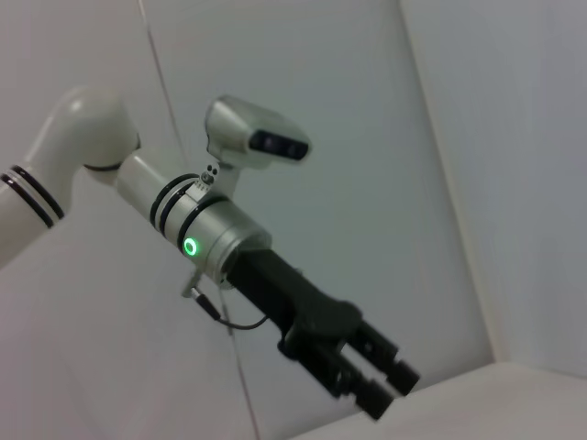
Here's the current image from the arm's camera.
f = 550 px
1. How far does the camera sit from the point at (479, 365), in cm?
around 86.9 centimeters
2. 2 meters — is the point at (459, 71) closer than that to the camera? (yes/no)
yes
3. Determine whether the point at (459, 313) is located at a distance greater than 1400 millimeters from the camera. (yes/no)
no
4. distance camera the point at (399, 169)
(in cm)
around 82.6 centimeters
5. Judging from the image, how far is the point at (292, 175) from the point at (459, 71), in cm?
around 27.1 centimeters
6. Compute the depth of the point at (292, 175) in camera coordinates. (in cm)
around 77.7 centimeters
